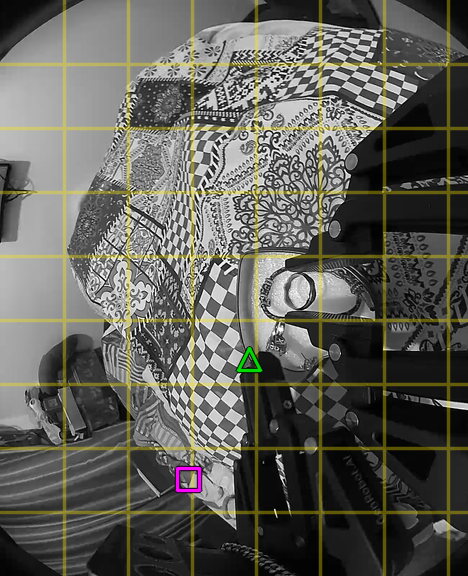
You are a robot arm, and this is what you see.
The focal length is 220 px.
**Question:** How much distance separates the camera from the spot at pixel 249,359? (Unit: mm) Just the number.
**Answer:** 165

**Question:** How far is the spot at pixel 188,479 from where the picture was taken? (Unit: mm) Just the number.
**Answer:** 598

